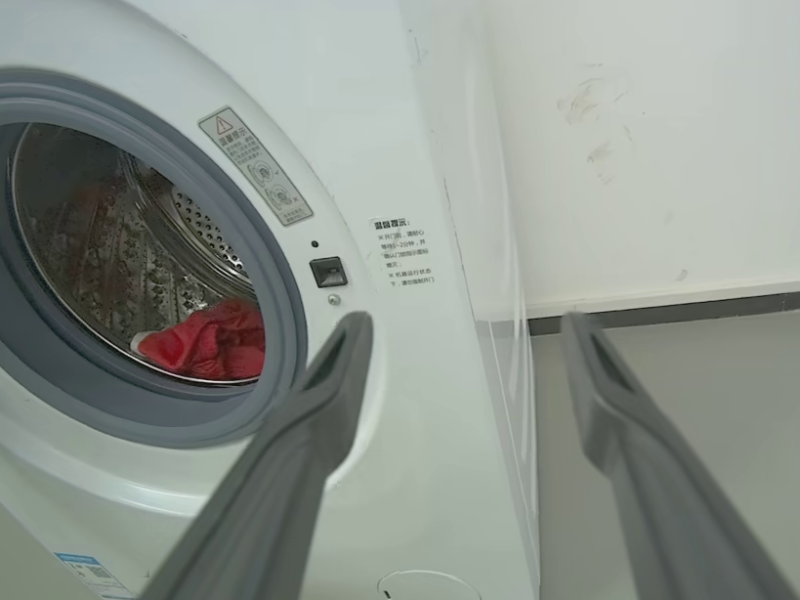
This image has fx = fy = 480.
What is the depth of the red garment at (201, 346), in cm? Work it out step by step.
Actual size ~ 8.4 cm
Edge pixels: (201, 311), (201, 378)
Apparent size = 378 - 311 = 67 px
Distance from the camera = focal length * actual size / apparent size = 480 * 8.4 / 67 = 60.2 cm
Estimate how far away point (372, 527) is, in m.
0.472
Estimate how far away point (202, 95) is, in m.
0.292
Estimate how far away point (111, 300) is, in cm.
59.3
